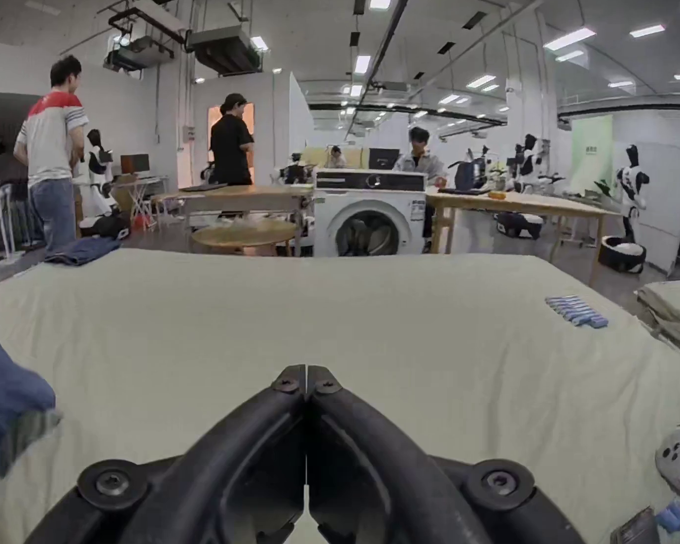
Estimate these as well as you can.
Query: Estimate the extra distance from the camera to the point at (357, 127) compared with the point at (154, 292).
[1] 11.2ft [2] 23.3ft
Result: [2]
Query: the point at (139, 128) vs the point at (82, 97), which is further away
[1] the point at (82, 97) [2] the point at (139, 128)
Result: [2]
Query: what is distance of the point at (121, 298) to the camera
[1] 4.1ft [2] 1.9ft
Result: [2]
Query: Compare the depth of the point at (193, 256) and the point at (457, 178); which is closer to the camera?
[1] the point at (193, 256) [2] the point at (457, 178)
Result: [1]
